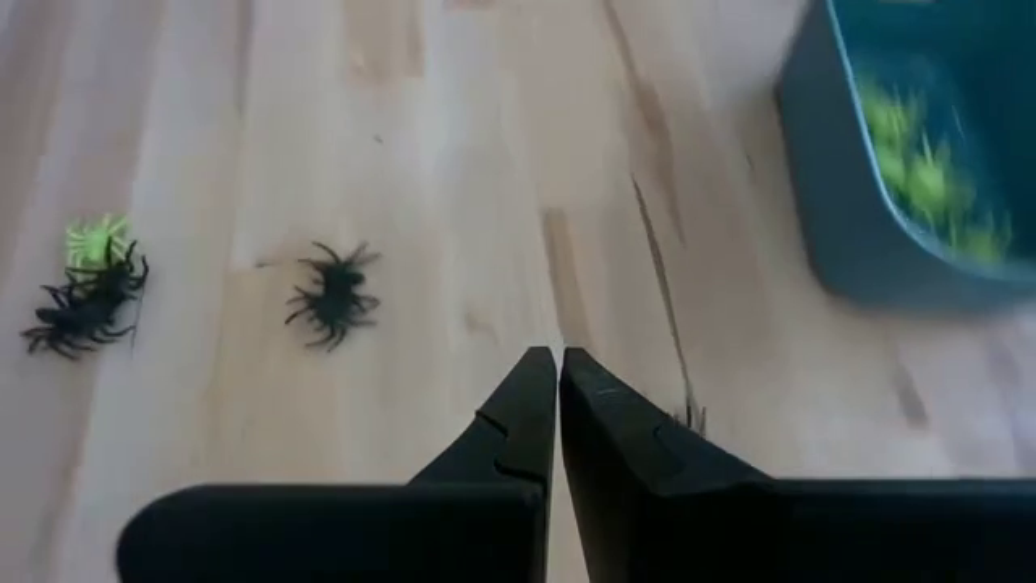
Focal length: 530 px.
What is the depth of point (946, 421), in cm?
19.3
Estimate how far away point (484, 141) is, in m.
0.241
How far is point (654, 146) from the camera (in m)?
0.241
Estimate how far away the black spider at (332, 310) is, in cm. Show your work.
Real span ≈ 3.6 cm
Endpoints: (324, 346), (344, 259)
Apparent span = sqrt((344 - 324)^2 + (346 - 259)^2) = 89 px
Distance = focal length * real span / apparent span = 530 * 3.6 / 89 = 21.4 cm
